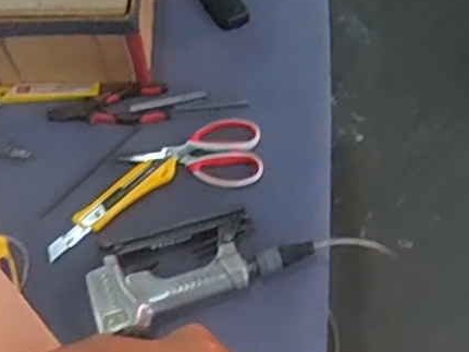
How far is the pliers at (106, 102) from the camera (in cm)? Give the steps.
Edge pixels: (49, 120), (167, 87)
True span parallel to the image plane ≈ 16.3 cm
Apparent span = sqrt((167 - 49)^2 + (120 - 87)^2) = 123 px
Focal length ≈ 630 px
Distance from the camera = focal length * true span / apparent span = 630 * 16.3 / 123 = 83.5 cm
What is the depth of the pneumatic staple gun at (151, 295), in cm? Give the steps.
Edge pixels: (90, 302), (311, 242)
True span parallel to the image plane ≈ 26.2 cm
Apparent span = sqrt((311 - 90)^2 + (302 - 242)^2) = 229 px
Distance from the camera = focal length * true span / apparent span = 630 * 26.2 / 229 = 72.1 cm
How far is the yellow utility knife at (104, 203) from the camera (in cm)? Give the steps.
Edge pixels: (47, 248), (175, 156)
True span parallel to the image plane ≈ 19.1 cm
Apparent span = sqrt((175 - 47)^2 + (248 - 156)^2) = 158 px
Distance from the camera = focal length * true span / apparent span = 630 * 19.1 / 158 = 76.2 cm
